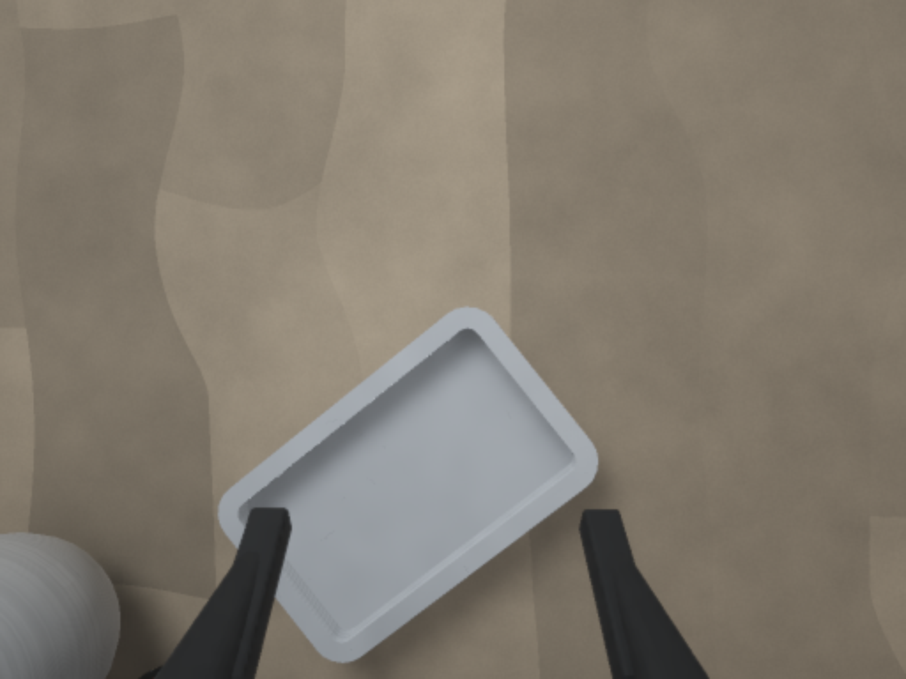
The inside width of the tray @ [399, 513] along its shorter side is 56 mm.
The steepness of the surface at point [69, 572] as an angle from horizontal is 86°.
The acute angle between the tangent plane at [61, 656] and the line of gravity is 21°.
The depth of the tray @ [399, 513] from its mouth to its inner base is 8 mm.
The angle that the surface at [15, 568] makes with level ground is 76°.
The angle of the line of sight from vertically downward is 5°.
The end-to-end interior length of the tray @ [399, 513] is 98 mm.
